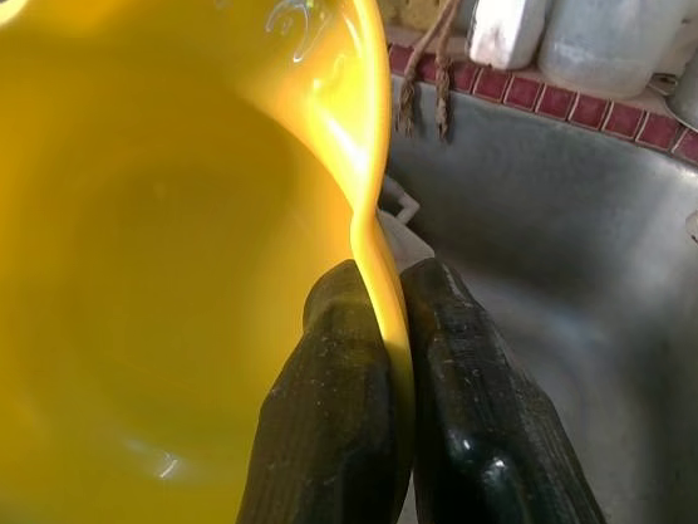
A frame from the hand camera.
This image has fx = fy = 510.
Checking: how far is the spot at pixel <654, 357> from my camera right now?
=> 0.301 m from the camera.
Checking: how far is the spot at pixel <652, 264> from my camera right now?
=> 0.303 m from the camera.
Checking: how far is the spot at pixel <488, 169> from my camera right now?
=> 0.333 m from the camera.
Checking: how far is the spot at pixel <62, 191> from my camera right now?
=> 0.119 m from the camera.
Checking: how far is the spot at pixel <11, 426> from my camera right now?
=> 0.125 m from the camera.
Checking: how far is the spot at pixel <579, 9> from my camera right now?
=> 0.286 m from the camera.
